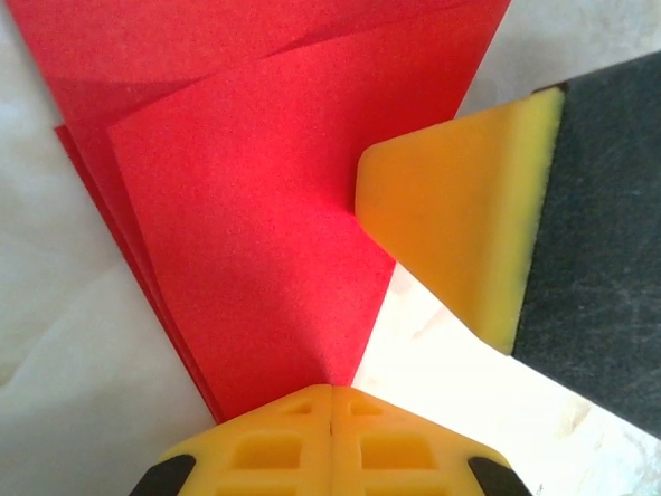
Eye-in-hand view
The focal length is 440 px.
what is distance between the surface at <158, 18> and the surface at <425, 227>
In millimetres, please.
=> approximately 48 mm
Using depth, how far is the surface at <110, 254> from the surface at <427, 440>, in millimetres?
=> approximately 56 mm
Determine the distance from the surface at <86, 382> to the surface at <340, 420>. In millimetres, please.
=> approximately 41 mm
